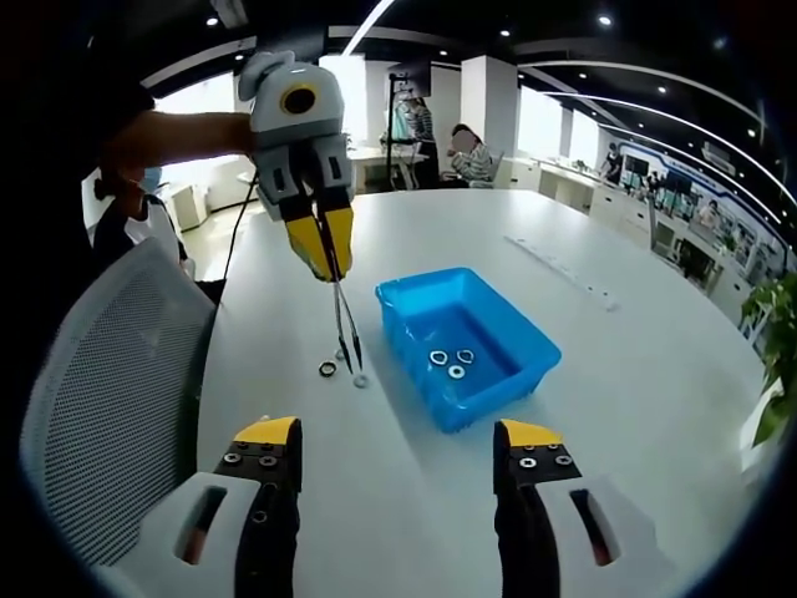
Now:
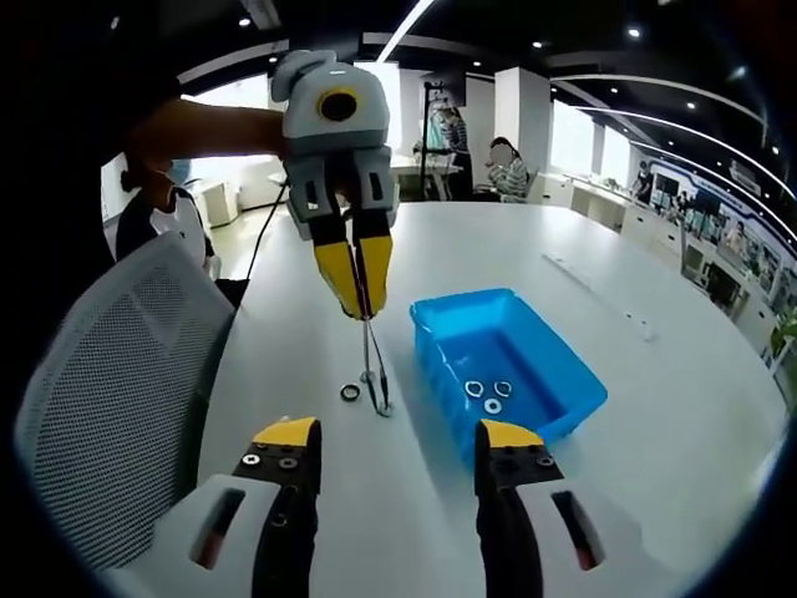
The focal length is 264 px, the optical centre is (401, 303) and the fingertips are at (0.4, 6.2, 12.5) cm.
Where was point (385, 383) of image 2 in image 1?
[358, 358]
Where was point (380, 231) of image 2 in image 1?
[342, 204]
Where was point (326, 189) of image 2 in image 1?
[292, 173]
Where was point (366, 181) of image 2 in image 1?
[326, 164]
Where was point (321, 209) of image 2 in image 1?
[289, 192]
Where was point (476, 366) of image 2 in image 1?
[440, 339]
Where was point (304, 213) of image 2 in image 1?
[274, 196]
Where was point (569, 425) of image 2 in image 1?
[529, 384]
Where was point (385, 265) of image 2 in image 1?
[349, 232]
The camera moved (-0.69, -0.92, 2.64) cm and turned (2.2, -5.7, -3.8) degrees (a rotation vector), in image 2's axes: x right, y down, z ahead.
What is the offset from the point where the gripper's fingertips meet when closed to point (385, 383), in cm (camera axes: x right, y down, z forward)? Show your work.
In image 1: (358, 358)
Lens distortion: too large to triangulate
Estimated depth ≈ 23.0 cm
Right of the camera ≈ -1.4 cm
Down from the camera ≈ 7.2 cm
Offset = (right, down, depth) − fingertips = (-1.4, 7.2, 23.0) − (0.4, 6.2, 12.5) = (-1.8, 1.0, 10.5) cm
Between the fingers? no
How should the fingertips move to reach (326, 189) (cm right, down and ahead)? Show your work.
In image 1: (292, 173)
Lens distortion: too large to triangulate
Estimated depth ≈ 16.3 cm
Right of the camera ≈ -5.1 cm
Down from the camera ≈ -7.8 cm
Offset = (right, down, depth) − fingertips = (-5.1, -7.8, 16.3) − (0.4, 6.2, 12.5) = (-5.5, -14.0, 3.8) cm
Between the fingers? no
